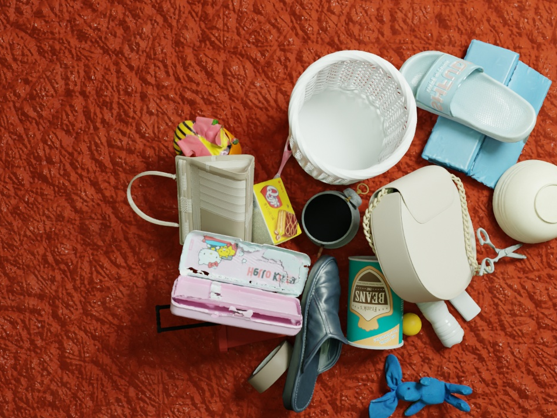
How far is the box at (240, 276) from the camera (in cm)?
81.9
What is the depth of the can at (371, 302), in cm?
91.9
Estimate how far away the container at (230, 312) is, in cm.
90.2
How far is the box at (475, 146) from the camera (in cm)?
94.8
